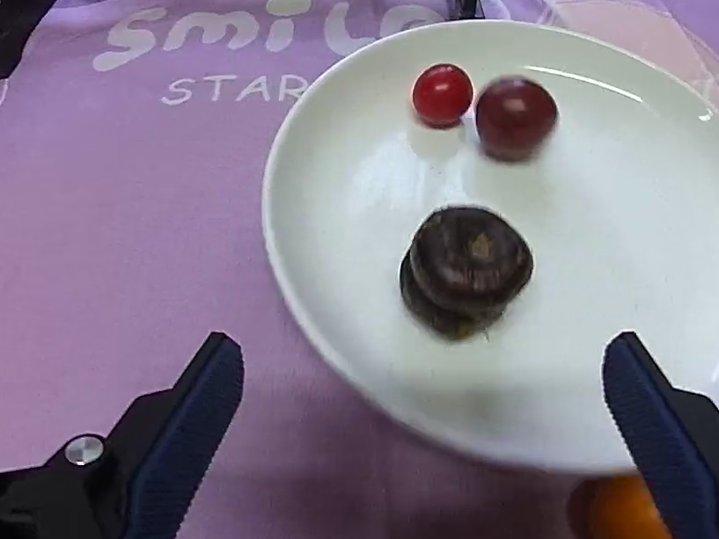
Input: Hey, quick one: is the small red tomato at pixel [442, 94] or the white plate at pixel [676, 255] the smaller object in real life?
(1) the small red tomato
(2) the white plate
Output: (1)
Input: which way does the white plate at pixel [676, 255] need to move to get to the small red tomato at pixel [442, 94]? left or right?
(1) right
(2) left
Output: (2)
Input: Toward the small red tomato at pixel [442, 94], does the white plate at pixel [676, 255] need to move up or down in the image?
(1) down
(2) up
Output: (2)
Input: If the small red tomato at pixel [442, 94] had to go to where the dark red plum at pixel [515, 118] is, what would the move be in the camera's left/right, up/down and forward/back directions?
(1) 3.4 centimetres to the right, 1.4 centimetres down, 1.6 centimetres back
(2) 3.4 centimetres to the left, 1.4 centimetres down, 1.6 centimetres back
Output: (1)
